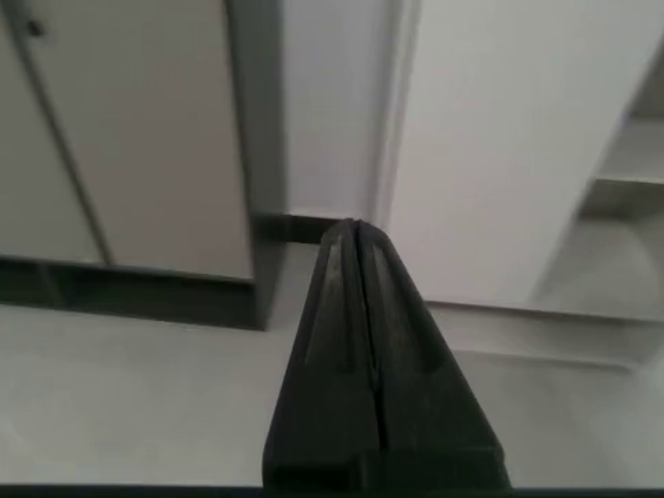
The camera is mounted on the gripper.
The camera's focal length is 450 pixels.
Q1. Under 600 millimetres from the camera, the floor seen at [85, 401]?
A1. No.

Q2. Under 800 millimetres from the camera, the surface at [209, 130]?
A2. Yes.

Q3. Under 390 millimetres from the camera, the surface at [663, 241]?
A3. No.

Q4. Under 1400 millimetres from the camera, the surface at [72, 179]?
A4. Yes.

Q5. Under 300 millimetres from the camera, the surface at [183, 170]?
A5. No.

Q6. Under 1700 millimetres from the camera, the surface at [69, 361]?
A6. Yes.

